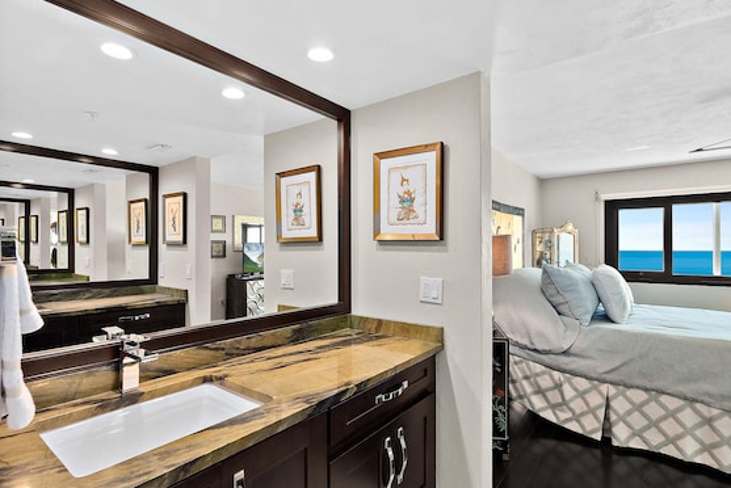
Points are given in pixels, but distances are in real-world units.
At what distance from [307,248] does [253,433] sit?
1201 mm

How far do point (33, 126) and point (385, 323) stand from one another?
63.0 inches

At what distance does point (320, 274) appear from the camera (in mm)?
2096

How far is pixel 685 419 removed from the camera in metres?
2.21

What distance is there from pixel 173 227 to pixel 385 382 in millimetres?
1046

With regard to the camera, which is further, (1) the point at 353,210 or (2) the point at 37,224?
(1) the point at 353,210

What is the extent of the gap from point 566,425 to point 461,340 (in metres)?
1.50

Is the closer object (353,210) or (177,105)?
(177,105)

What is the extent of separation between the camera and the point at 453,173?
1812 mm

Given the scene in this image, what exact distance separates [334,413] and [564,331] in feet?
6.73

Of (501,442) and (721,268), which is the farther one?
(721,268)

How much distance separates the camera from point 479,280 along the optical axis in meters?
1.72

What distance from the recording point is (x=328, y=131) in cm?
213

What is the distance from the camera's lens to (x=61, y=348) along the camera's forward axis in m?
1.21

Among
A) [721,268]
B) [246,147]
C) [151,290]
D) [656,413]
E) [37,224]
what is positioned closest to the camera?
[37,224]

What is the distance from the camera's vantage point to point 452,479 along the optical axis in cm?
178

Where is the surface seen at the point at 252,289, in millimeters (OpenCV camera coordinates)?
(-522, 212, 1793)

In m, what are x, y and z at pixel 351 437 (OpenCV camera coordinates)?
(-0.05, 0.68, 1.33)

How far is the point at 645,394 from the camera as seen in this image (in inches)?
92.4

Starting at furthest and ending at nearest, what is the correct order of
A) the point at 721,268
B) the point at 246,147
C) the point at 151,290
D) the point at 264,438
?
1. the point at 721,268
2. the point at 246,147
3. the point at 151,290
4. the point at 264,438

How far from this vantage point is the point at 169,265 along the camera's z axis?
5.15 ft

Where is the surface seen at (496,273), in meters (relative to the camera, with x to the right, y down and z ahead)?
(0.96, 0.22, 2.75)

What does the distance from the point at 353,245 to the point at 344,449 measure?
43.7 inches
